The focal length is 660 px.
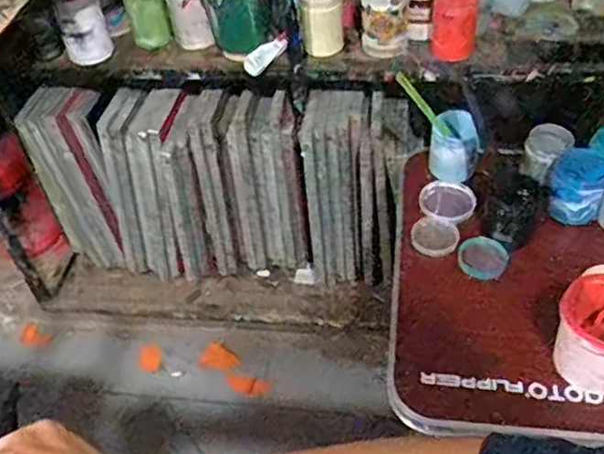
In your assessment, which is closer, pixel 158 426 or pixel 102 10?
pixel 102 10

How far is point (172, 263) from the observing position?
1.81m

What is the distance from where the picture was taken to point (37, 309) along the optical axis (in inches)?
76.58

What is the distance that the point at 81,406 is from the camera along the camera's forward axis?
188.0 centimetres

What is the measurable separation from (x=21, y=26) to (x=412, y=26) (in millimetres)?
836

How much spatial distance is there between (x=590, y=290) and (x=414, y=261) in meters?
0.32

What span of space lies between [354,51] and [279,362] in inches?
34.96

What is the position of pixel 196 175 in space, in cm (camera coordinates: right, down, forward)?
(-25.6, -12.5, 161.8)

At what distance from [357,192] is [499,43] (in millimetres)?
462

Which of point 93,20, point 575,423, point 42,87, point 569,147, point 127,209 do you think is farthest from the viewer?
point 127,209

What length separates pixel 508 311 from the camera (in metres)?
1.11

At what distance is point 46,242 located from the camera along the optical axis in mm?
1905

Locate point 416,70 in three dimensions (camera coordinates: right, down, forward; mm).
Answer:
(249, -339, 1428)

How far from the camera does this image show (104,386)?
6.100 ft

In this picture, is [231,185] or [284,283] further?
[284,283]

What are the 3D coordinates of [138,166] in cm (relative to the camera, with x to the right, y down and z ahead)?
(-39.2, -14.4, 159.5)

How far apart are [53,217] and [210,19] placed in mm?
802

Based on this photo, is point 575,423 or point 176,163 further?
point 176,163

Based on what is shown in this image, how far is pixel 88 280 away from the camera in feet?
6.20

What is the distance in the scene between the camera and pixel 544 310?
1065 millimetres

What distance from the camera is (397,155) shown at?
1499 millimetres

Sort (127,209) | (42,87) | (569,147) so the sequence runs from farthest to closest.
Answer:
(127,209)
(42,87)
(569,147)

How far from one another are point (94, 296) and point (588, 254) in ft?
4.28
